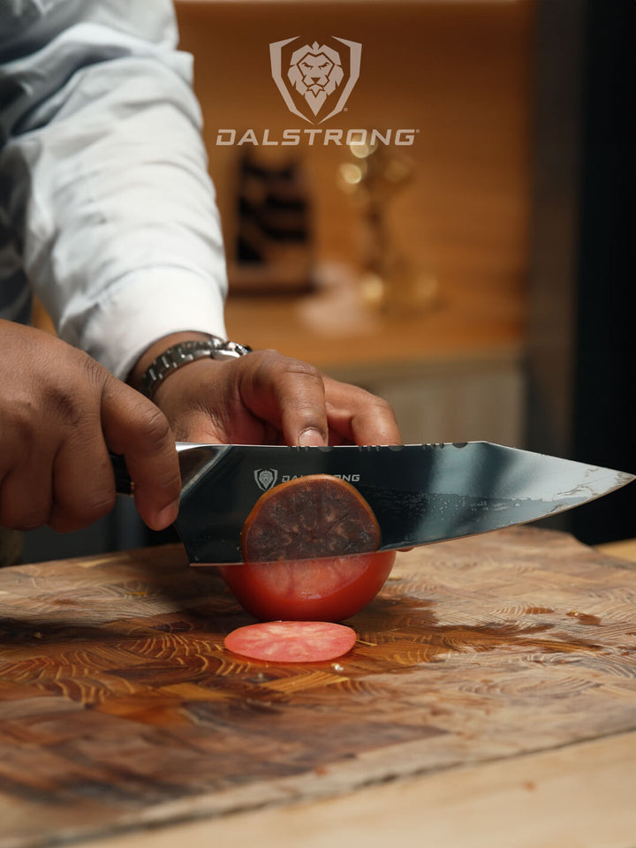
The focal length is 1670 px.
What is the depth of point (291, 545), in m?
0.791
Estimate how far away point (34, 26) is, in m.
0.983
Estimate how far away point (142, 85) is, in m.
0.994
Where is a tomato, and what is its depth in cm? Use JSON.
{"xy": [309, 586], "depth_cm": 79.0}
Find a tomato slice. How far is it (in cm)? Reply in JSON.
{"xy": [291, 641], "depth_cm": 76.4}
